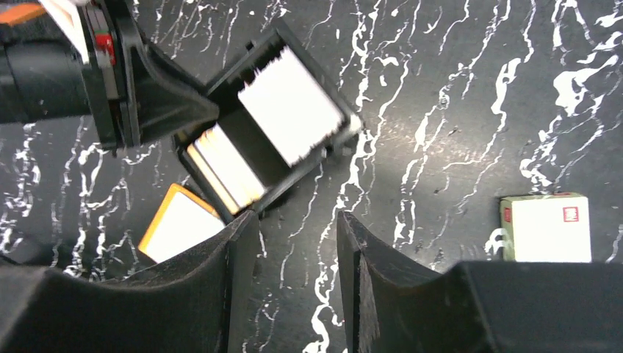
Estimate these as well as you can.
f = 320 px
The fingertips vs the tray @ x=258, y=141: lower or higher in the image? lower
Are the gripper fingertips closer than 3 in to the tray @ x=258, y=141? nope
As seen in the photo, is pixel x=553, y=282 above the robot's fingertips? nope
